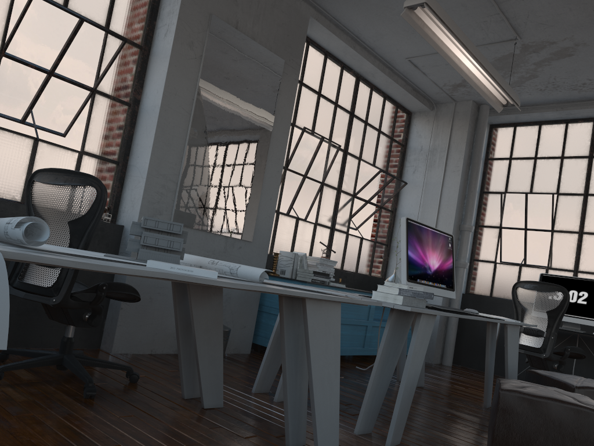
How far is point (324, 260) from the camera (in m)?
5.21
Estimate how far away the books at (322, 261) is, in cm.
522.9
